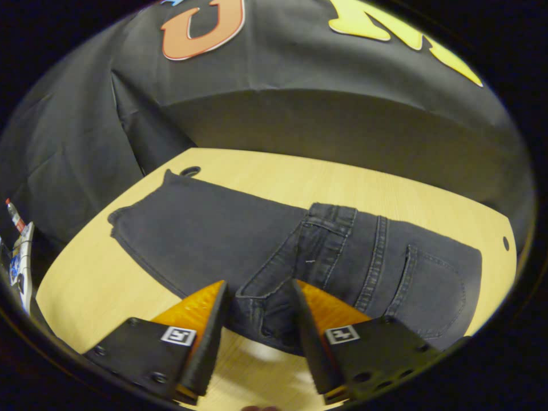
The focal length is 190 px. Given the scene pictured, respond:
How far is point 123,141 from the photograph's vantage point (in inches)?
18.14

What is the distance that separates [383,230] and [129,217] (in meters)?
0.396

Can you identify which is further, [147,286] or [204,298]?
[147,286]

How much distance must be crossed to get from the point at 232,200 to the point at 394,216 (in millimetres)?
258

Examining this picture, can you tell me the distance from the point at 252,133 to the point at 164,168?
0.247 m

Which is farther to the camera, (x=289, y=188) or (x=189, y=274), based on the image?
(x=289, y=188)

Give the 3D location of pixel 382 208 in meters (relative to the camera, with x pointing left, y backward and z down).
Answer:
(-0.178, -0.264, 0.004)

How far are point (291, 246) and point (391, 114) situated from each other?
0.988ft

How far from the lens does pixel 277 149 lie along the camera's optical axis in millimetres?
401

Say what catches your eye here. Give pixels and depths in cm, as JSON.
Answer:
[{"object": "cuffs", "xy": [121, 220], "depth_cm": 24.0}]

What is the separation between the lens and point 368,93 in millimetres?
221

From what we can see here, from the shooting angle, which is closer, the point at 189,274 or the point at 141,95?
the point at 189,274

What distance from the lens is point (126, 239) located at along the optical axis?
0.213m

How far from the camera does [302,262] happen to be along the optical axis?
0.181 metres

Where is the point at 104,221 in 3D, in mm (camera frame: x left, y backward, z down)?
(351, -257, 36)

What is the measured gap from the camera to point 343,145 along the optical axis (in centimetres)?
33.2

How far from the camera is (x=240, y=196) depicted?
26.9cm

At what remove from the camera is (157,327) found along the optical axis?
0.181 ft
